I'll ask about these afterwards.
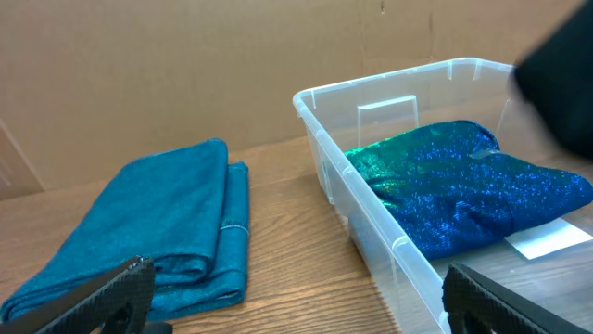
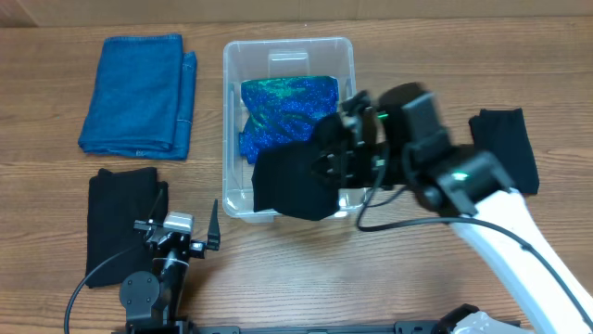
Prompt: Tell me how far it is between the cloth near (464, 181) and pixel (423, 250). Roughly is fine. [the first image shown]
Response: Just about 4 inches.

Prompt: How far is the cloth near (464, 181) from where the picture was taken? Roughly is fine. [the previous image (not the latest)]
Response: It's 12 inches away.

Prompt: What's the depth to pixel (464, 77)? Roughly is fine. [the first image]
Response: 17 inches or so.

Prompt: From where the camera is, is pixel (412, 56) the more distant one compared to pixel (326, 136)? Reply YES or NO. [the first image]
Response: YES

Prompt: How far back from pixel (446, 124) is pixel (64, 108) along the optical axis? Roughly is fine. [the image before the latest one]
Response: Around 5 inches, I think.

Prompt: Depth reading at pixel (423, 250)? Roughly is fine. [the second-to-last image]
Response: Close to 11 inches.

